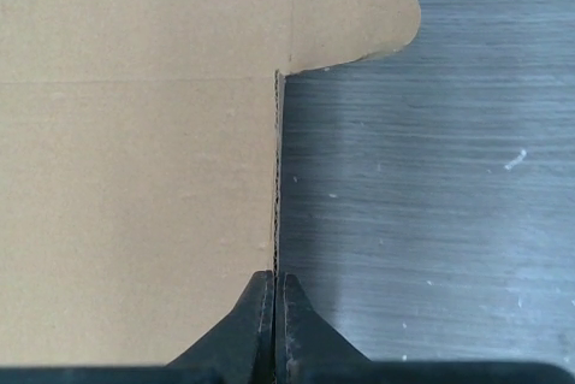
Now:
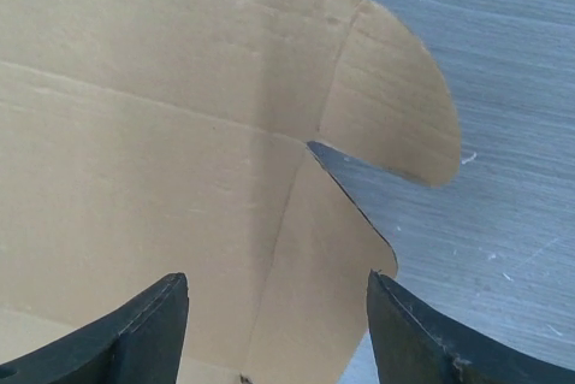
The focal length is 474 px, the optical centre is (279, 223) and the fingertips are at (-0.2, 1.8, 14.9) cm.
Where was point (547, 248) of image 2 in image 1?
out of view
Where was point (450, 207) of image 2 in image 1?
[499, 237]
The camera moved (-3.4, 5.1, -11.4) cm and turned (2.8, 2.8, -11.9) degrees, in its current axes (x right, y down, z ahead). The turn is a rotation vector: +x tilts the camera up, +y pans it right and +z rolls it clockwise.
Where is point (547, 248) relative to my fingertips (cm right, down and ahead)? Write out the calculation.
In image 1: out of view, so can't triangulate
Depth by eye ≈ 33.4 cm
Right of the camera ≈ 19.1 cm
Down from the camera ≈ 1.8 cm
Offset = (right, down, depth) − fingertips = (19.1, 1.8, 33.4) − (-0.2, 1.8, 14.9) = (19.3, 0.0, 18.5) cm
Between the fingers? no
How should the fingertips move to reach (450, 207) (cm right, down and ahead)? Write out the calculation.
In image 1: (499, 237)
Lens distortion: small
Without the rotation = (499, 237) rotated by (-2.8, -2.8, 11.9) degrees = (463, 302)
Shift in y = 302 − 207 = 95 px
Pixels from centre = 302 − 223 = 79 px
Depth = (focal length × move down − pixels from centre × move ahead) ÷ shift = (474 × 5.1 − 79 × (-11.4)) ÷ 95 = (2417.4 − (-900.6)) ÷ 95 = 3318 ÷ 95 = 34.9 cm
Right of the camera = (x − centre x) × depth ÷ focal length = (450 − 279) × 34.9 ÷ 474 = 12.6 cm
Down from the camera = (y − centre y) × depth ÷ focal length = (207 − 223) × 34.9 ÷ 474 = -1.2 cm
Offset = (right, down, depth) − fingertips = (12.6, -1.2, 34.9) − (-0.2, 1.8, 14.9) = (12.8, -3.0, 20.0) cm
Between the fingers? no
